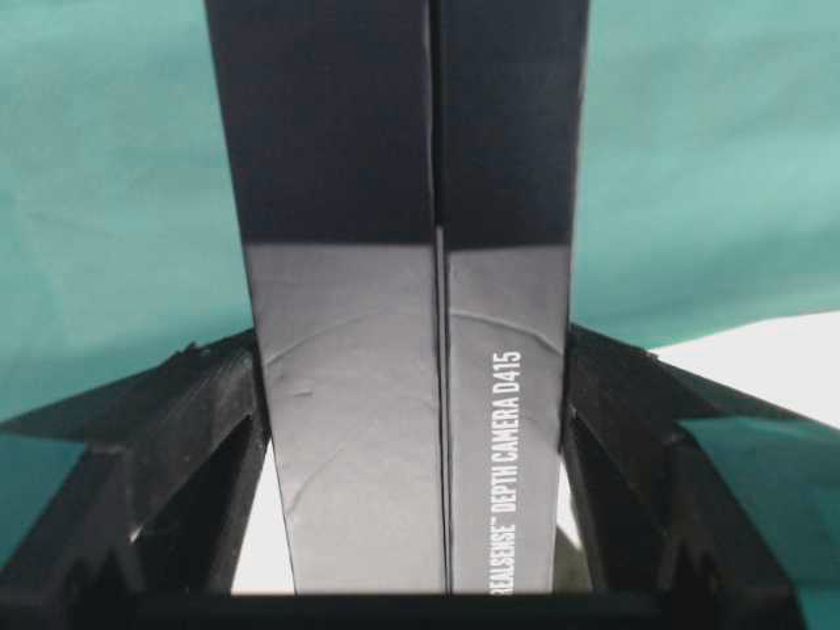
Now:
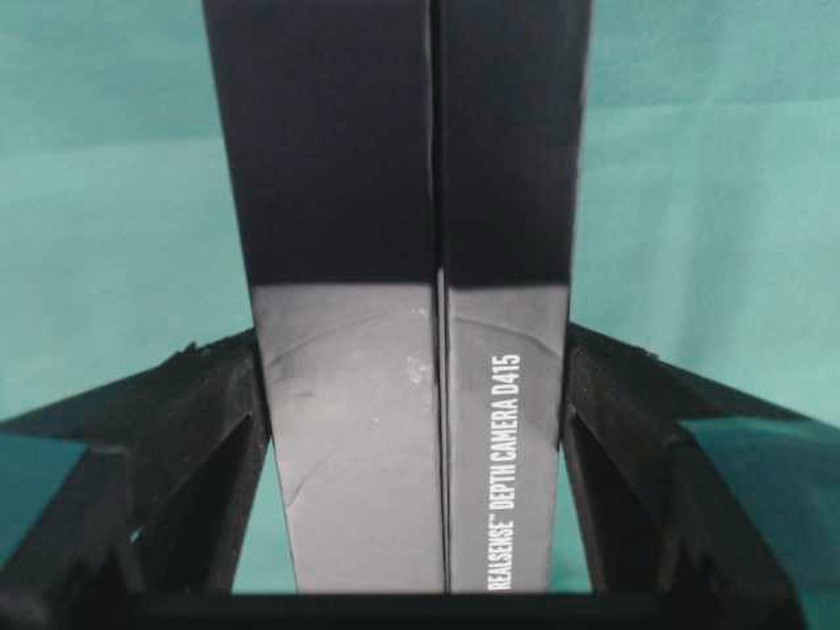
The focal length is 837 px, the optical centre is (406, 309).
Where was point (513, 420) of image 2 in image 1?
moved
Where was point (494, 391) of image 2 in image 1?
moved
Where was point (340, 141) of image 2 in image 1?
out of view
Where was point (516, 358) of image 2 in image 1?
moved
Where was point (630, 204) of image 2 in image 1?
hidden
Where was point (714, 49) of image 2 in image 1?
out of view
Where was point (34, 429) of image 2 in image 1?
on the gripper
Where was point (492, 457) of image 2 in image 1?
moved
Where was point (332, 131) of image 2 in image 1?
out of view
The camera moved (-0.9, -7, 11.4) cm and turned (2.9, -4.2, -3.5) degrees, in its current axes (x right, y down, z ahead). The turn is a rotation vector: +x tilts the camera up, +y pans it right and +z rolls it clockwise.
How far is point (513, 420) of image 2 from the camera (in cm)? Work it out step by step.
Same point in image 1: it moved, so can't triangulate
Depth ~ 14.4 cm
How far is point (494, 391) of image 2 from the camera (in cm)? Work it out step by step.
Same point in image 1: it moved, so can't triangulate
Depth ~ 14.1 cm
